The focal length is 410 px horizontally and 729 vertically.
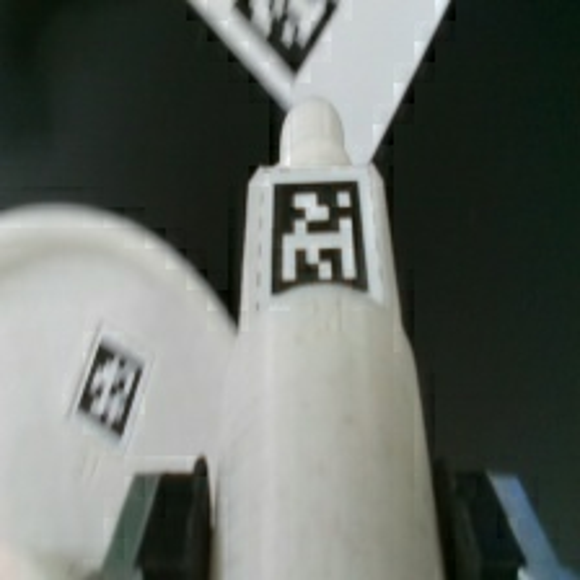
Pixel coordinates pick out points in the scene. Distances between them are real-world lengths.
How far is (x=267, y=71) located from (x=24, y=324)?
13.7cm

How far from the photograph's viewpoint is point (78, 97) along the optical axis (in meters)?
0.210

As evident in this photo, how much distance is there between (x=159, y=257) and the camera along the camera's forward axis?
17.6cm

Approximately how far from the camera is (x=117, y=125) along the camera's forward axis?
0.208m

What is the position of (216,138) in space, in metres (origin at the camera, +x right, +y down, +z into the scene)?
(-0.041, -0.043, 0.213)

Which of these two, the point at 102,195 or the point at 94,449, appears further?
the point at 102,195

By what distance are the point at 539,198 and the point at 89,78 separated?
0.243 metres

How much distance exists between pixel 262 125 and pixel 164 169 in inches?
2.06

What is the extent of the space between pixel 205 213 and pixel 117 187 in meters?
0.043

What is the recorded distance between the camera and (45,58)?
0.703 feet

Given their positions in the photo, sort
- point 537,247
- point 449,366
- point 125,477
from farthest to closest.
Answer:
point 537,247 → point 449,366 → point 125,477

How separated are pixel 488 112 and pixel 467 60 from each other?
23 millimetres

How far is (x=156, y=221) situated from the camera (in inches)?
7.77

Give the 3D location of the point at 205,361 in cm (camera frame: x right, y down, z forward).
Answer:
(-3.8, 1.8, 17.5)

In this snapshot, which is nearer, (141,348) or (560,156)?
(141,348)

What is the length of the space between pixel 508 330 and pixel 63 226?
0.677 feet

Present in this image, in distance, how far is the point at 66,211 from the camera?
0.576 ft

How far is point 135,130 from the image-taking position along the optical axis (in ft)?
0.685

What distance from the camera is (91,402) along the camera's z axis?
0.170 meters

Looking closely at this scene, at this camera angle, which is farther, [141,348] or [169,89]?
[169,89]

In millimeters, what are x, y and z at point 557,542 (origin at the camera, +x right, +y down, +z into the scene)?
(115, 63, 179)

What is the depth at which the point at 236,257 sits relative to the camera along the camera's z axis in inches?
7.77

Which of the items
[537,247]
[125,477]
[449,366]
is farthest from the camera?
[537,247]
